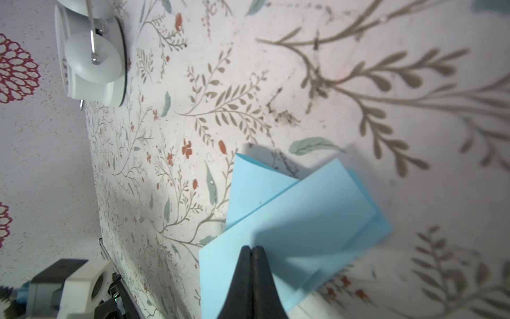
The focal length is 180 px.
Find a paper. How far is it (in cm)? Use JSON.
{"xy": [307, 224], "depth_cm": 7.8}
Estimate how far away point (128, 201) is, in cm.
29.5
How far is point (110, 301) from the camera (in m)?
0.375
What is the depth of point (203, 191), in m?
0.142
